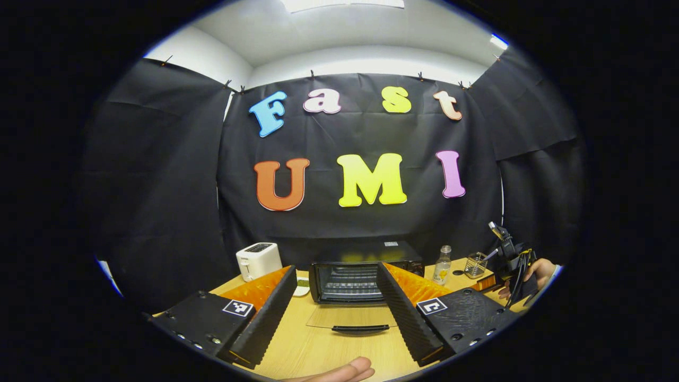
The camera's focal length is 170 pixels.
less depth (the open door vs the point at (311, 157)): open door
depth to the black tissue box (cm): black tissue box not visible
